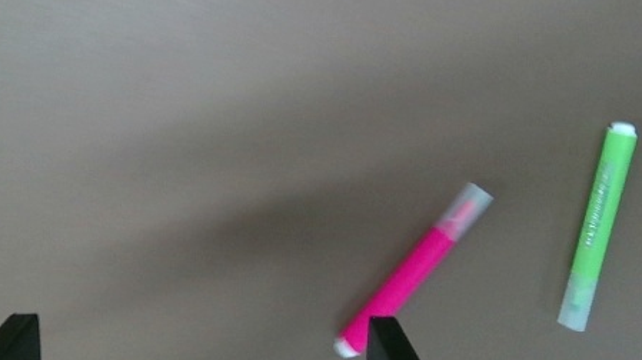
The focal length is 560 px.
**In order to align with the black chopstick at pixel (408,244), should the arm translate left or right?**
no black chopstick visible

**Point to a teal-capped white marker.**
not visible

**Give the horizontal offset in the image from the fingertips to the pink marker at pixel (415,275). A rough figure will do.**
right 12 cm

